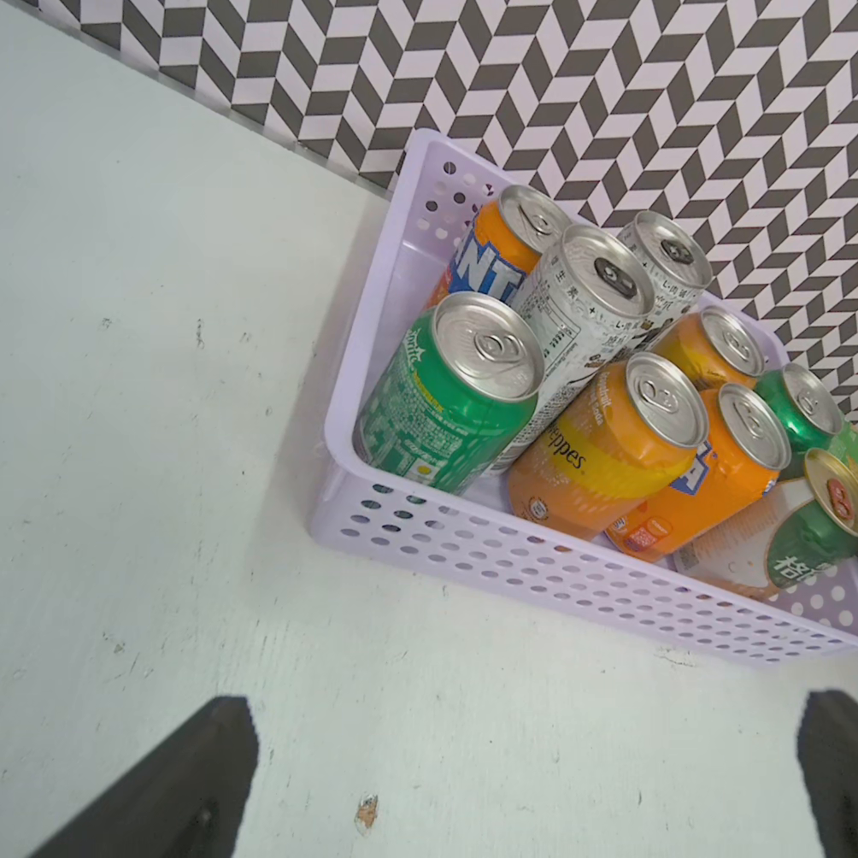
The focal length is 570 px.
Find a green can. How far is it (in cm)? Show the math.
Location: (448, 407)
Opposite edges: (392, 358), (518, 431)
Apparent span = sqrt((518 - 392)**2 + (431 - 358)**2) = 146 px
Real span ~ 6.6 cm
Distance = focal length * real span / apparent span = 570 * 6.6 / 146 = 25.8 cm
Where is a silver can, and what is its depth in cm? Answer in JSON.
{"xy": [584, 300], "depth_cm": 27.4}
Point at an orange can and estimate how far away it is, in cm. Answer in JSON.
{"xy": [625, 439], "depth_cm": 29.5}
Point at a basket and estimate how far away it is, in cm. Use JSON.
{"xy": [460, 539], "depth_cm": 27.7}
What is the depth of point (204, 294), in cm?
32.9
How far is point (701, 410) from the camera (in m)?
0.320
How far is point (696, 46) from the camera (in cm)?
39.6
